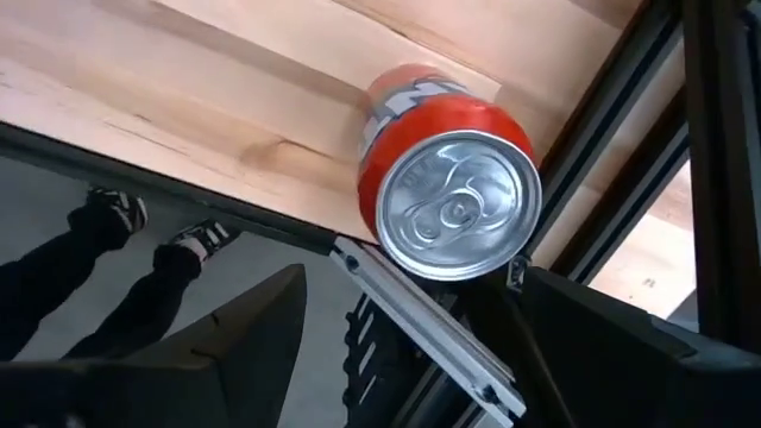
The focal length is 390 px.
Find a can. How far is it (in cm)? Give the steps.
Pixel: (450, 186)
Endpoints: (360, 167), (539, 180)
Apparent size = √((539 - 360)² + (180 - 167)²) = 179 px
Actual size ≈ 5.8 cm
Distance from the camera = focal length · actual size / apparent size = 390 · 5.8 / 179 = 12.6 cm
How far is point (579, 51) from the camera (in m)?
0.221
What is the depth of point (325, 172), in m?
0.244
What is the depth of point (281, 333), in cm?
8.4
